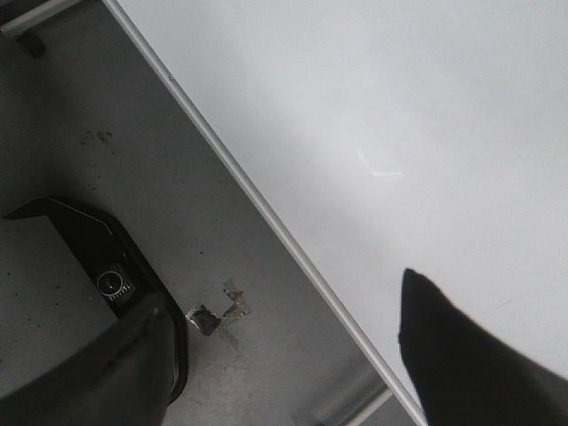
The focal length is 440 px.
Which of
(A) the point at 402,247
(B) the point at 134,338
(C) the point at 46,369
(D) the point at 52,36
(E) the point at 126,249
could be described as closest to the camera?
(B) the point at 134,338

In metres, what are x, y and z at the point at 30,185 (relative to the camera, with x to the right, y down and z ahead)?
(-0.619, -0.044, 1.089)

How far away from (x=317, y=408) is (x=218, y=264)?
0.429 meters

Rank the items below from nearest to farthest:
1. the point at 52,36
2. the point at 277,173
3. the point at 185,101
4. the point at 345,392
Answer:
the point at 277,173, the point at 185,101, the point at 345,392, the point at 52,36

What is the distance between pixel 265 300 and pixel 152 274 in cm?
28.8

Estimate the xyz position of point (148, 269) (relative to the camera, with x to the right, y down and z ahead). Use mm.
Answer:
(-322, 161, 1063)

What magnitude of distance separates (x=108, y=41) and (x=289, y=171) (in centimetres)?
100.1

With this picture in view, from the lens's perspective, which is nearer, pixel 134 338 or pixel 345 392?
pixel 134 338

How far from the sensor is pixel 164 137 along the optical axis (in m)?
1.163

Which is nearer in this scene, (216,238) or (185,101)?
(185,101)

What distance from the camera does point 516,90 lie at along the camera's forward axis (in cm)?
27.1

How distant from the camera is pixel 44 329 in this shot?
0.662 metres

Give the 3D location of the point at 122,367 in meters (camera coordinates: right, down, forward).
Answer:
(-0.030, 0.031, 0.082)

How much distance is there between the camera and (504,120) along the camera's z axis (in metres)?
0.282

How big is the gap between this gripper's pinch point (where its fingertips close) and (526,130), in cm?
23.3

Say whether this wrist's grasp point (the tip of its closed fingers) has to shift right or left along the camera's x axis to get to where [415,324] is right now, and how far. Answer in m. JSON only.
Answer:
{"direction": "right", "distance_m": 0.029}

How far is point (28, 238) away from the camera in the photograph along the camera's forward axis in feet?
2.545

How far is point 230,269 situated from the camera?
1118 mm

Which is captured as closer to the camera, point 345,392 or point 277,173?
point 277,173

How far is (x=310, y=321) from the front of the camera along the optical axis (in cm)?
112.0

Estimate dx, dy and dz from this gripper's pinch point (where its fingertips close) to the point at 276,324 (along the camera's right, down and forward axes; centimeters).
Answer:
(-1.5, 27.5, 99.1)

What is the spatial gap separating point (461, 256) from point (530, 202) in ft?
0.222

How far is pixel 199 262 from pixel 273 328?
25.3cm

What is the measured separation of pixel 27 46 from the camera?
1144 mm

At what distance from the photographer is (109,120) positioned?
1.155 m

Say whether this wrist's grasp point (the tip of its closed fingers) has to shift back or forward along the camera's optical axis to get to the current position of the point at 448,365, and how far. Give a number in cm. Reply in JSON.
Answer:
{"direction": "back", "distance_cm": 3.0}

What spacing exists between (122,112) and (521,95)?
1.073 m
